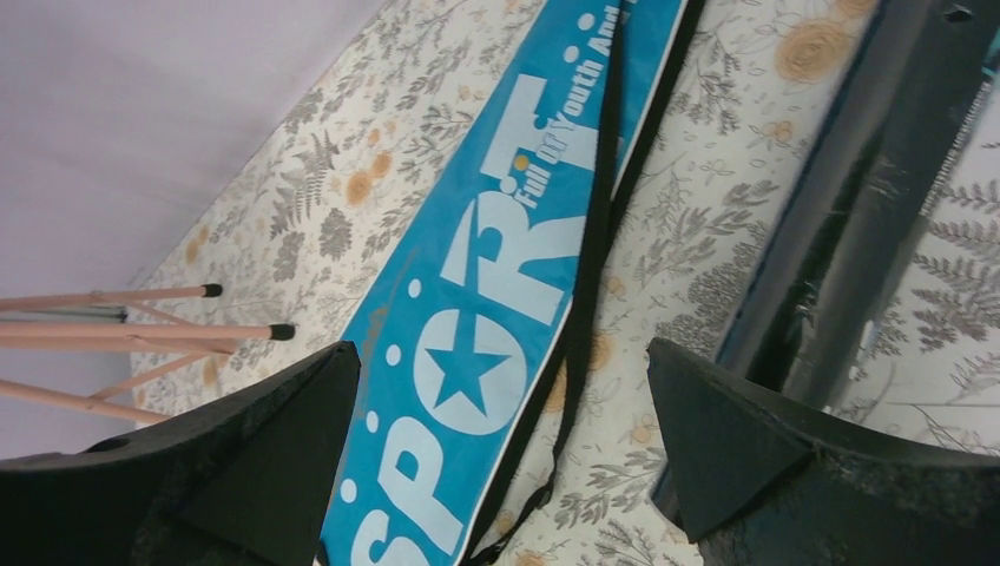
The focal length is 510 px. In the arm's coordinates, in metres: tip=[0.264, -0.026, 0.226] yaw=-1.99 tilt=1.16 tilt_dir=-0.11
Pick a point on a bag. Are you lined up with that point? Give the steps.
Bag: pixel (460, 318)
Going straight down, the gripper lands at: (703, 367)
Offset right in the image ≈ -0.175 m
Offset up in the image ≈ 0.040 m
Image right, in the arm's axes = (cos(yaw), sin(yaw)) = (cos(-1.99), sin(-1.99)) = (-0.407, -0.913)
Image up, in the arm's axes = (-sin(yaw), cos(yaw)) = (0.913, -0.407)
Move = offset right × image right + offset up × image up = -0.175 × (-0.407, -0.913) + 0.040 × (0.913, -0.407) = (0.108, 0.143) m
Goal = tip + move = (0.264, -0.026) + (0.108, 0.143) = (0.372, 0.117) m
Distance to move = √(0.108² + 0.143²) = 0.179 m
Lined up (within 0.02 m)? 0.179 ≥ 0.02, so no
